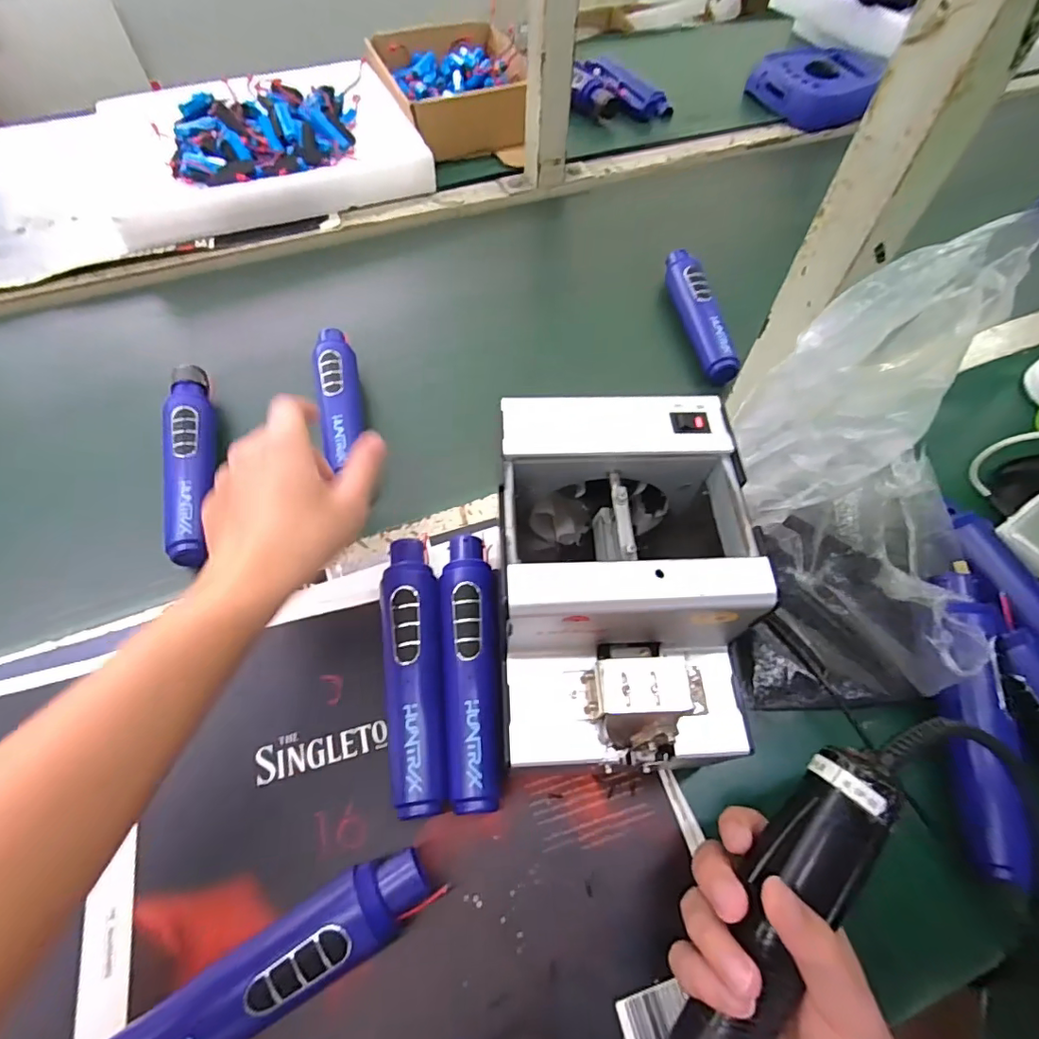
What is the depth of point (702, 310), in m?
0.52
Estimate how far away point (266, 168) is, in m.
0.63
